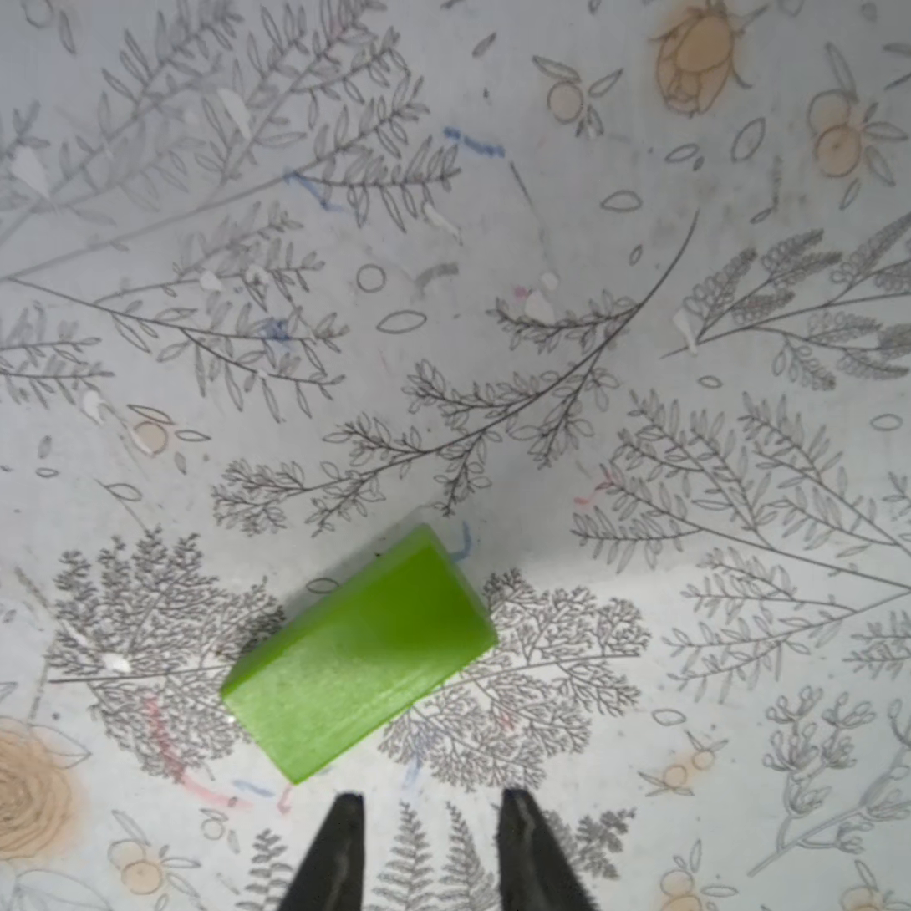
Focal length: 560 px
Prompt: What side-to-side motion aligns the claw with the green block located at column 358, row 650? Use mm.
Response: Close to 18 millimetres to the left.

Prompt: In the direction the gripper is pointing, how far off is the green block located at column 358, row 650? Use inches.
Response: Something like 1.5 inches.

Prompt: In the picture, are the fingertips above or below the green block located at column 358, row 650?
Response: In the picture, the fingertips are below the green block located at column 358, row 650.

